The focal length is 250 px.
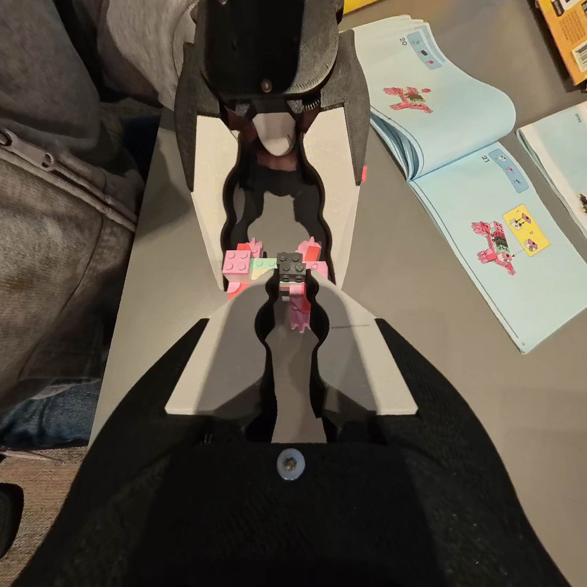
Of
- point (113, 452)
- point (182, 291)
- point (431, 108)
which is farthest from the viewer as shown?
point (431, 108)

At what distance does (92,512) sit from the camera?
0.047 m

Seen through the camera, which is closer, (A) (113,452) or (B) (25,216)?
(A) (113,452)

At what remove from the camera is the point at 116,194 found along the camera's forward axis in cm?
19.0

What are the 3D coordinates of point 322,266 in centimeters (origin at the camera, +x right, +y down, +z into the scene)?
(1.9, -1.7, 15.8)

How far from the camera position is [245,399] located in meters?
0.068

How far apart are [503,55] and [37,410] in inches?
26.91

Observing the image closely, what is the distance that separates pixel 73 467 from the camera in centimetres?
72.7

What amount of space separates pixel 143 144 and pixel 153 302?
0.262 m

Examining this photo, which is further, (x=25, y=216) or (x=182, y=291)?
(x=182, y=291)

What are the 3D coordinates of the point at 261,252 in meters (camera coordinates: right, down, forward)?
(-0.022, -0.028, 0.171)

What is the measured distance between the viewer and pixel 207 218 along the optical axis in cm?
14.9

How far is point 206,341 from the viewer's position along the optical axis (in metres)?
0.086

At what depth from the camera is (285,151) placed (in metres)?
0.166

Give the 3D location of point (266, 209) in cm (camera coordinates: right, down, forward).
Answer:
(-2.5, -7.8, 22.7)

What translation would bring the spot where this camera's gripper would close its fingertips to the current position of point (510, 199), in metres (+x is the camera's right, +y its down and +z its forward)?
(0.227, -0.085, 0.105)

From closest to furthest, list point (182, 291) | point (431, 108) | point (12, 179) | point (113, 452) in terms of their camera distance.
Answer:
point (113, 452) < point (12, 179) < point (182, 291) < point (431, 108)

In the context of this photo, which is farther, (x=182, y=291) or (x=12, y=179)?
(x=182, y=291)

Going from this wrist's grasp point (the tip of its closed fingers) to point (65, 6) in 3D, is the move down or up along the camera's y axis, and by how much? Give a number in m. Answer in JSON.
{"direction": "up", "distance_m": 0.206}

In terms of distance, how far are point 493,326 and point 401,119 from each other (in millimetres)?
216

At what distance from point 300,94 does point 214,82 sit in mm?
45

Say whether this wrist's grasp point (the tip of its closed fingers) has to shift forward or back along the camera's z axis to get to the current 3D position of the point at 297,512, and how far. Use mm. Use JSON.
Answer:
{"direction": "back", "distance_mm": 110}

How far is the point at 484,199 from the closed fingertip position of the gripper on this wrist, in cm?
23.6

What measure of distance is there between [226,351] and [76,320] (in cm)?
19.0

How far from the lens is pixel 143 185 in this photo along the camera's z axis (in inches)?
9.40

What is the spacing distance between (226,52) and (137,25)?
133mm

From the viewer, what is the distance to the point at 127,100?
28.4 centimetres
